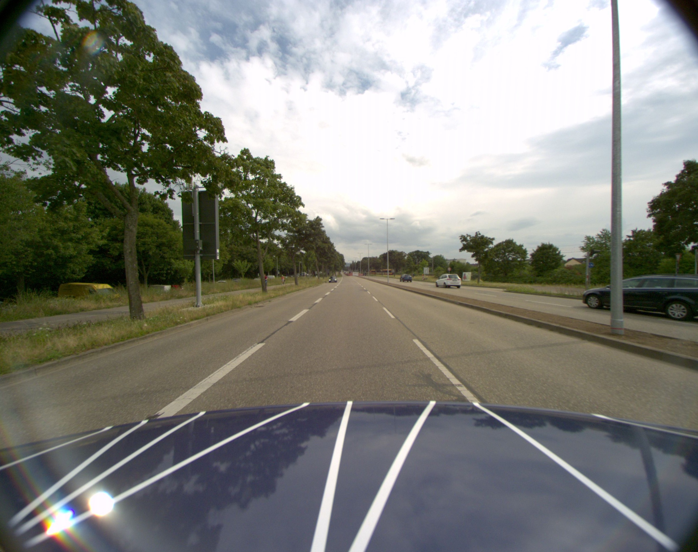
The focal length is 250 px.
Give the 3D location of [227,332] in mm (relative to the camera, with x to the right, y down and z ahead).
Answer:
(-3914, 1708, 7835)

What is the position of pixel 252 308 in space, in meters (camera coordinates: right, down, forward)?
(-5.38, 1.64, 13.43)

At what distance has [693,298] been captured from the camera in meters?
7.41

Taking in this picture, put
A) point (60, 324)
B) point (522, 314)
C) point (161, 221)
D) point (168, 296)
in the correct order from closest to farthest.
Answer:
point (522, 314), point (60, 324), point (168, 296), point (161, 221)

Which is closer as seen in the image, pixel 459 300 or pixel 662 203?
pixel 459 300

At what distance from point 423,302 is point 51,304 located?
58.8ft

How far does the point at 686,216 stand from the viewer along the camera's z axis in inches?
722

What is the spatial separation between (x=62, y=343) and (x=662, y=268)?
6874 centimetres

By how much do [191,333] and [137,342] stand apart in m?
1.57

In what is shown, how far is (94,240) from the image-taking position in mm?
22805

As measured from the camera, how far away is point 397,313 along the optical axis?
30.8 feet

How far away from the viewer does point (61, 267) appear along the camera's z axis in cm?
2103

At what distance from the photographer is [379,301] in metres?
13.5

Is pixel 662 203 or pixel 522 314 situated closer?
pixel 522 314

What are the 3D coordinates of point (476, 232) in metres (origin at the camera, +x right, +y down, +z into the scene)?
(19.16, -6.94, 37.16)

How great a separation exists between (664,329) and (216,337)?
41.1 feet

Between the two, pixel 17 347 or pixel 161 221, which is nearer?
pixel 17 347

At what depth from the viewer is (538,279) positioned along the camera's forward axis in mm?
56404

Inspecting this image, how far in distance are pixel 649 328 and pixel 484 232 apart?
3348 centimetres

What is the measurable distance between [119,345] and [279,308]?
24.8ft

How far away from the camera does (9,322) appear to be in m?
8.80

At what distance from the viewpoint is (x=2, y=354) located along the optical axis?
490 cm

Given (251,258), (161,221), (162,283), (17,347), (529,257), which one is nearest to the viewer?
(17,347)
